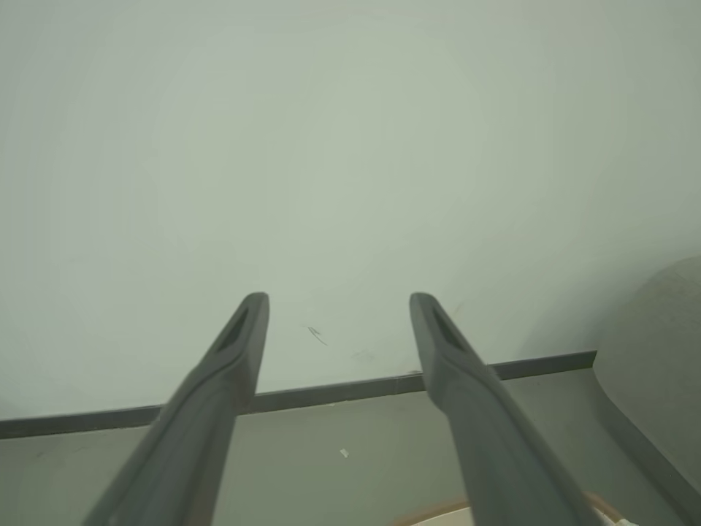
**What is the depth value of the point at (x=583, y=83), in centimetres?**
44.9

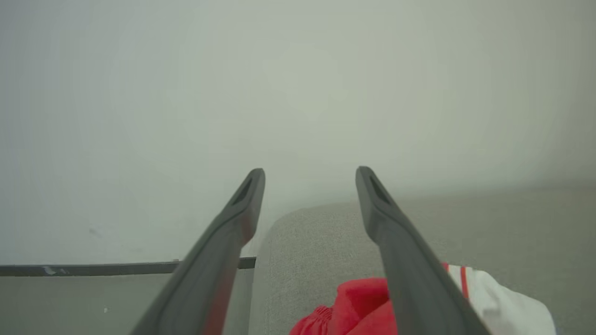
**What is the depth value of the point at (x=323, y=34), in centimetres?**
37.3

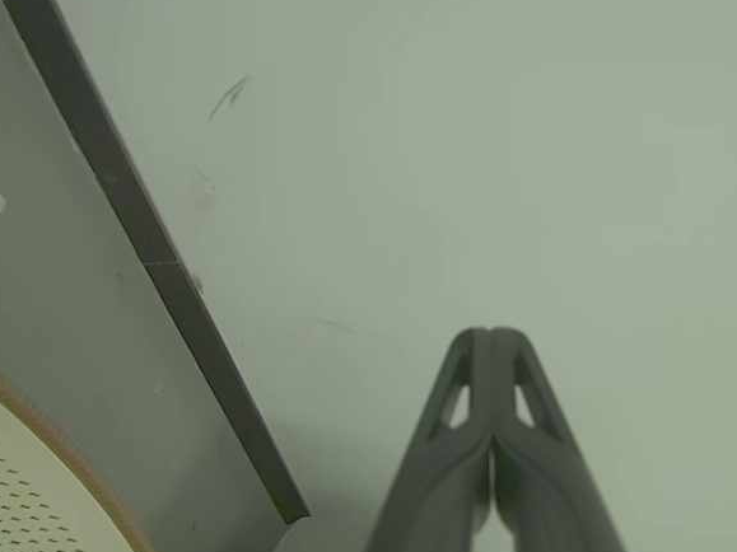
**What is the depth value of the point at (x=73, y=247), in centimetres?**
62.6

